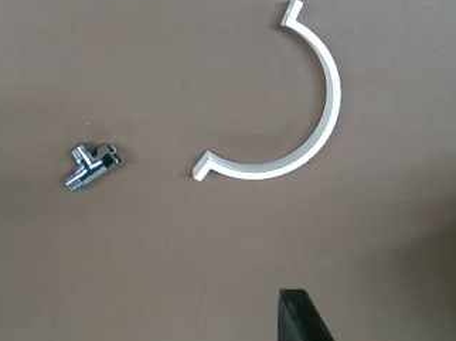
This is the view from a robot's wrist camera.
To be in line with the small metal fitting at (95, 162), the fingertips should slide 1.9in to the left.
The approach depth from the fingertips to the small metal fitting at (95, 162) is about 14.4in.
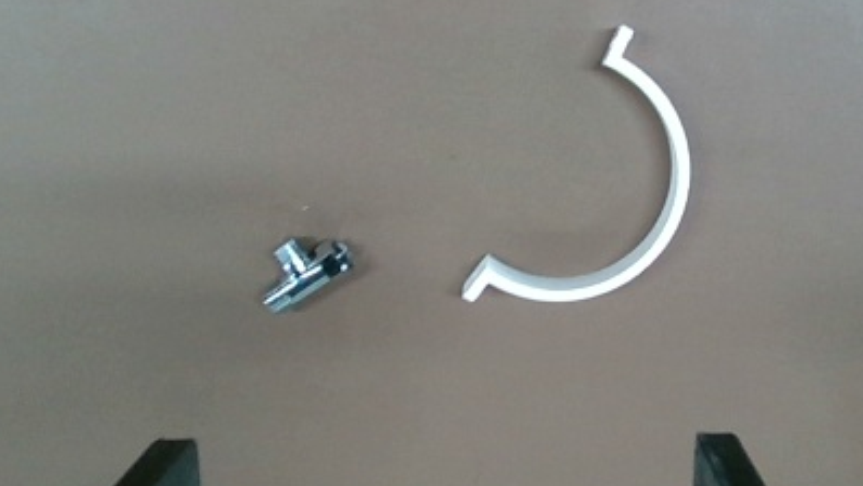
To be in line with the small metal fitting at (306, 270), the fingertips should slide 4.5in to the left.
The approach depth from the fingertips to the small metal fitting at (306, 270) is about 14.1in.
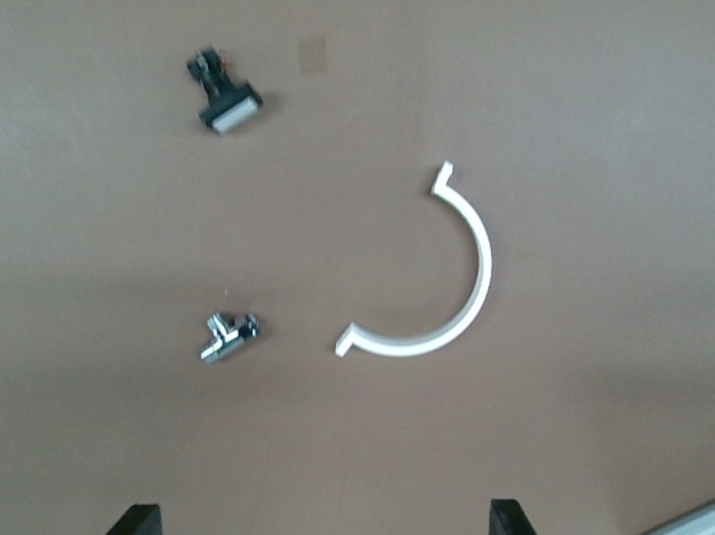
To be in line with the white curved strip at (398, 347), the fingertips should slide 1.6in to the right.
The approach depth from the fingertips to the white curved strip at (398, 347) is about 13.8in.
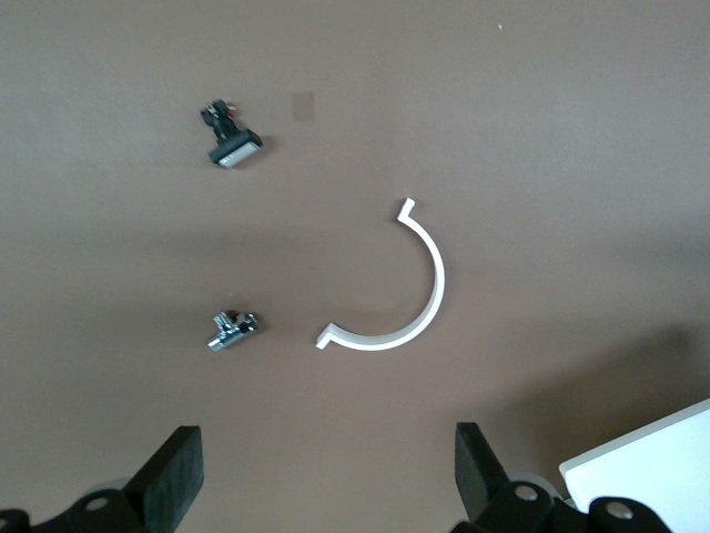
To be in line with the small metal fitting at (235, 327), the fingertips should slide 5.1in to the left.
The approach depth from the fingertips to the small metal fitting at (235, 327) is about 12.7in.
